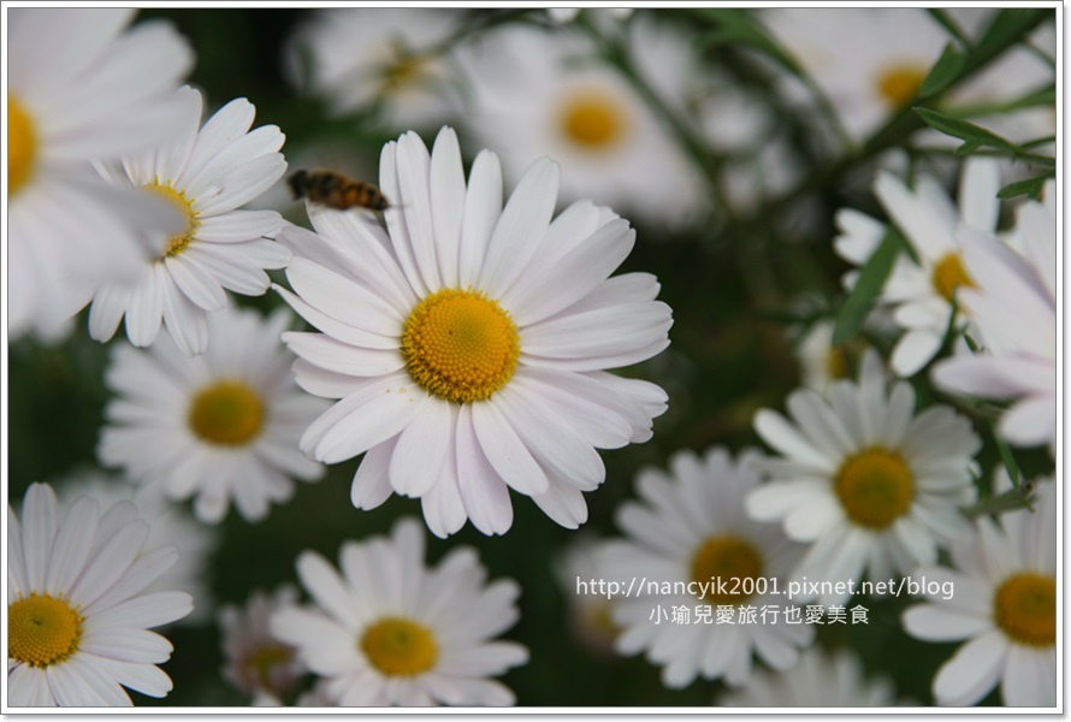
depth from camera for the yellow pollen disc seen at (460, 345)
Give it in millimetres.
206 mm.
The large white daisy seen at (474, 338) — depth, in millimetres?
Roughly 206 mm.
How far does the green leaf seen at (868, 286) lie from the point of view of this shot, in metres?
Close to 0.235 m.
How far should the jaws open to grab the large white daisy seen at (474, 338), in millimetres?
Just about 50 mm.
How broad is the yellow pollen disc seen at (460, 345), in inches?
About 0.6 in, judging by the image.
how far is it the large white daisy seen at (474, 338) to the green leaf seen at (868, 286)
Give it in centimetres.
Roughly 6.2 cm.
